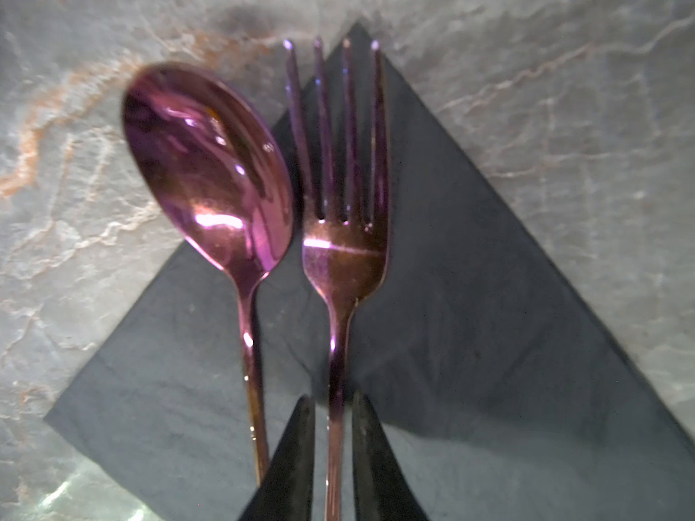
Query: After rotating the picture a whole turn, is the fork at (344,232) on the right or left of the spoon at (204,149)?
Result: right
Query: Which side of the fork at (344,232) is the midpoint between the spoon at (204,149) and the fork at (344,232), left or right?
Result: left
